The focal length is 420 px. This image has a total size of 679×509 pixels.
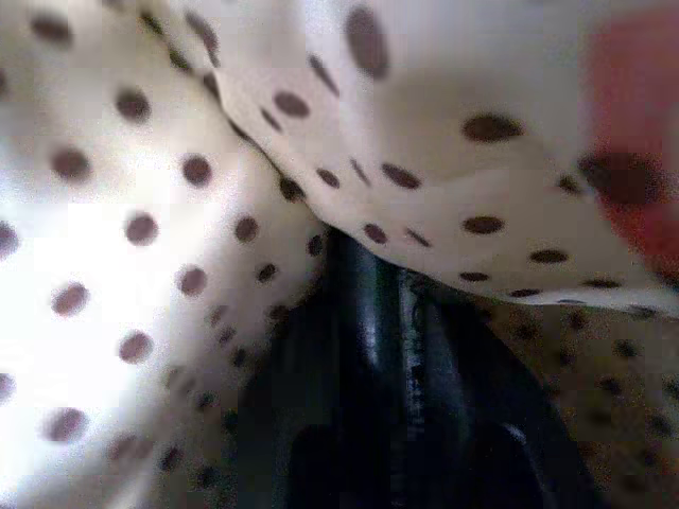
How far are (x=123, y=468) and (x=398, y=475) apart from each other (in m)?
0.046

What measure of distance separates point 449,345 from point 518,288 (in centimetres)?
1.5

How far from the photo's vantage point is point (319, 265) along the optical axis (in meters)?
0.089

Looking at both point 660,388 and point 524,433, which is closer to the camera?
point 524,433

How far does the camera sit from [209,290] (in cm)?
7.1

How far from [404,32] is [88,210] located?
1.93 inches

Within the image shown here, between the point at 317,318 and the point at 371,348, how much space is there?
1.1 centimetres

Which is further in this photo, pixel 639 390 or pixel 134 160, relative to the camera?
pixel 639 390

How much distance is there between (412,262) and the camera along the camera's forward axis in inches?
3.03

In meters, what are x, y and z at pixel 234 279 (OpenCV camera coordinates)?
(-0.018, 0.004, 0.075)

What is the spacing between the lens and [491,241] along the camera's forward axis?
0.201ft

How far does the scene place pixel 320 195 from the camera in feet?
0.238

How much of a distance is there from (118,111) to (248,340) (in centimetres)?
4.6

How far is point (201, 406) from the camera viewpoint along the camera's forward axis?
3.06 inches

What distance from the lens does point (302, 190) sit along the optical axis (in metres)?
0.075

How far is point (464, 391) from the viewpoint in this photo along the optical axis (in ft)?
0.210

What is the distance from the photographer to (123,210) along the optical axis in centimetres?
6.2

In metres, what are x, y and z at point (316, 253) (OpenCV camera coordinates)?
(-0.004, 0.000, 0.087)

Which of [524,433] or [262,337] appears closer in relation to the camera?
[524,433]

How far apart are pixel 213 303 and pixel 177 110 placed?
0.032m

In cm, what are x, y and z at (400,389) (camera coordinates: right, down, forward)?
(1.2, 2.4, 7.4)
